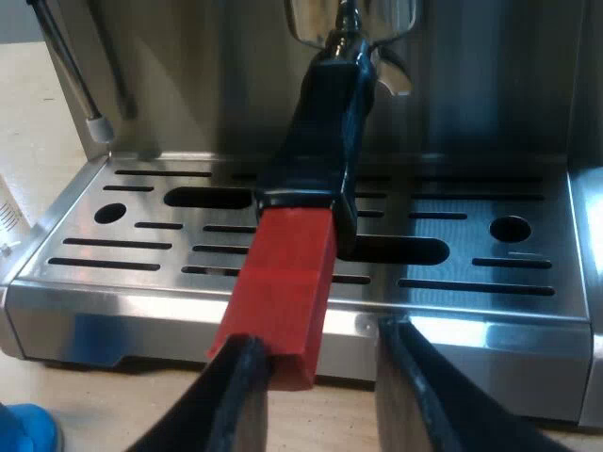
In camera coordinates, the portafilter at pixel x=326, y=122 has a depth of 187 millimeters.
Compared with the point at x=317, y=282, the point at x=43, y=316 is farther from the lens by 160 millimeters.
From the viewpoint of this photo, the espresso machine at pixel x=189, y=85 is 333 millimeters away.
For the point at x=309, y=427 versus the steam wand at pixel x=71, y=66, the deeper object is the steam wand at pixel x=71, y=66.
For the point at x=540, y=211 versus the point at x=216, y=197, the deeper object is the point at x=216, y=197.
